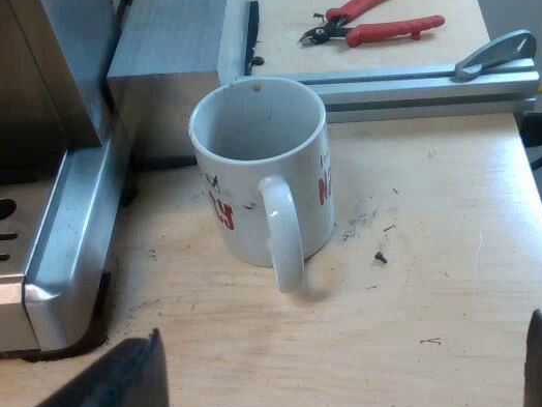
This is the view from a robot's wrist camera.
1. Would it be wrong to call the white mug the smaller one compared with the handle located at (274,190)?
yes
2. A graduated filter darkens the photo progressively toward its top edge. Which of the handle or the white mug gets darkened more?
the white mug
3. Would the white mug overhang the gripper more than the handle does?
yes
